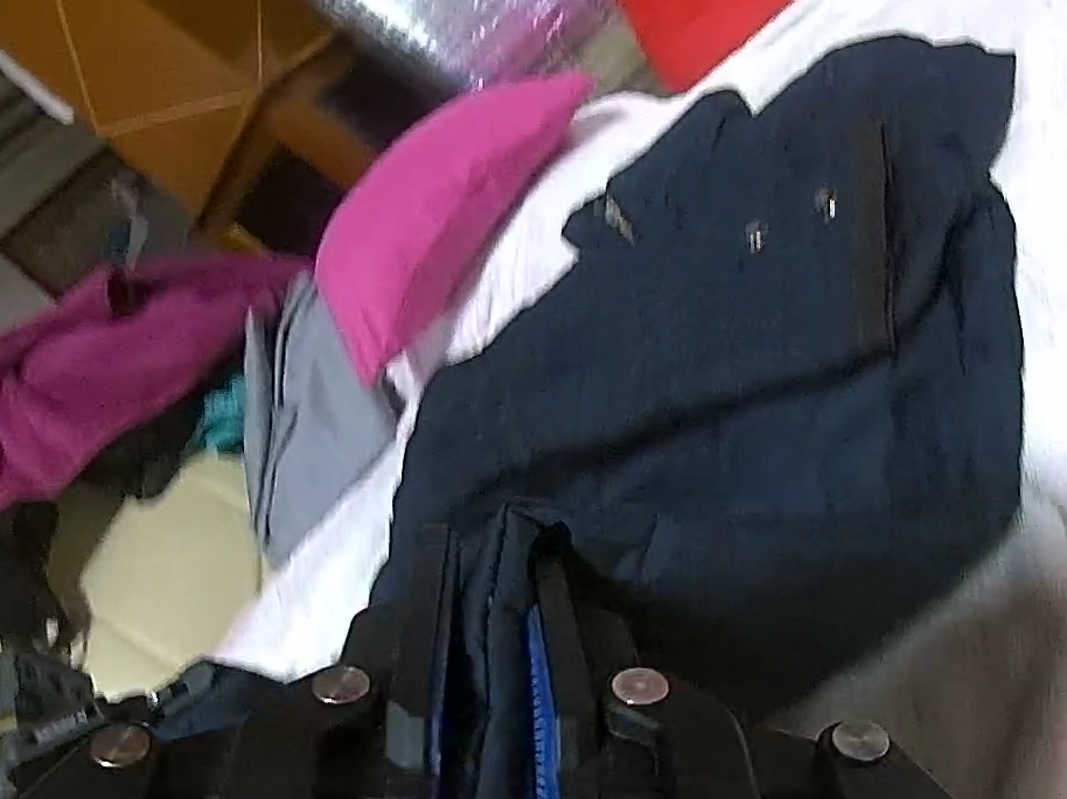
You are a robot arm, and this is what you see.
The real-world length of the magenta pillow comes to approximately 34 centimetres.
The camera is separated from the grey cloth near [320, 421] by 90 centimetres.
In this image, the depth of the purple garment is roughly 84 centimetres.
The camera sees the magenta pillow at a depth of 74 centimetres.
